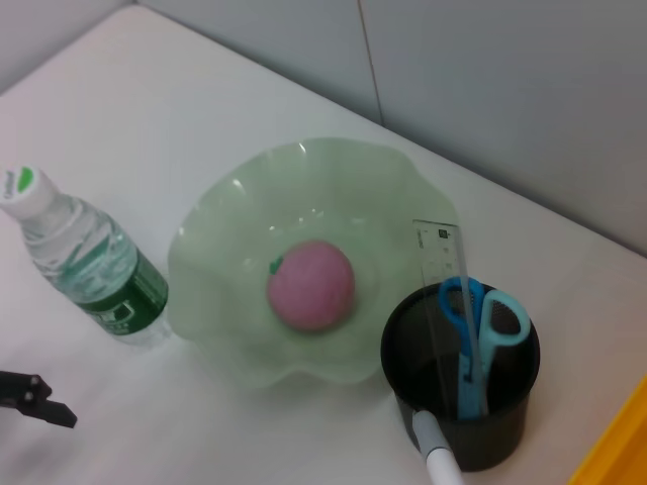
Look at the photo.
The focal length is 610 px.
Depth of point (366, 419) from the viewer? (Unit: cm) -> 42.0 cm
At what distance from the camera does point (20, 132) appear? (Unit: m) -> 0.685 m
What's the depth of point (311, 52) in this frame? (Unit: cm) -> 59.1 cm
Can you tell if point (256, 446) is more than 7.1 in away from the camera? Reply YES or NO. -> YES
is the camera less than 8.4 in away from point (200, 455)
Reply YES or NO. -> NO
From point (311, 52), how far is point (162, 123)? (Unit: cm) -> 17.7 cm
